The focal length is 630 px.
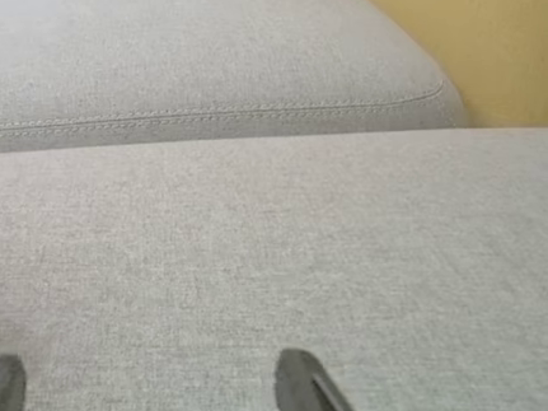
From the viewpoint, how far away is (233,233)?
0.26 metres

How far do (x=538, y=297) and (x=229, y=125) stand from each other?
331mm

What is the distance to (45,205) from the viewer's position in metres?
0.27

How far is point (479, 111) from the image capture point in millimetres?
623

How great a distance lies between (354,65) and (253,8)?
0.15 metres

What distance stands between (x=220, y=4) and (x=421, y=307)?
0.52 m

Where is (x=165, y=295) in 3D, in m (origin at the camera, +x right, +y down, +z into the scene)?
(-0.037, 0.031, 0.213)

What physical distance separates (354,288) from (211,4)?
51.1cm

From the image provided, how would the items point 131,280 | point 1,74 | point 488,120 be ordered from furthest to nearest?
point 488,120, point 1,74, point 131,280

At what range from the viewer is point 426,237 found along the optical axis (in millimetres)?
262

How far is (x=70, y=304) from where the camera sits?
0.20m

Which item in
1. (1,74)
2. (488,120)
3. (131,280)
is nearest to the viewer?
(131,280)

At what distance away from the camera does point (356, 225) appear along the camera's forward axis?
0.27m

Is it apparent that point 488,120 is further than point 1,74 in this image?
Yes

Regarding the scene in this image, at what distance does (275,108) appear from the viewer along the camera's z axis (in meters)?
0.53

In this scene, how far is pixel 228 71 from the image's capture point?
548 mm

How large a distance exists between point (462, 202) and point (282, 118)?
25.2 centimetres

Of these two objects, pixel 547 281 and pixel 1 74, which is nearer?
pixel 547 281

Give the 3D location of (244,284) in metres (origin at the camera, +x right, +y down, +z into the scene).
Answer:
(-0.010, 0.028, 0.222)

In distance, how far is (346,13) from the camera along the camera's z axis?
0.69 m

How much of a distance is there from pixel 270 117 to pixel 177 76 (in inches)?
3.37

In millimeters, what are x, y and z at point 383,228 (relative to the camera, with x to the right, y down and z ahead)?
(42, 10, 266)
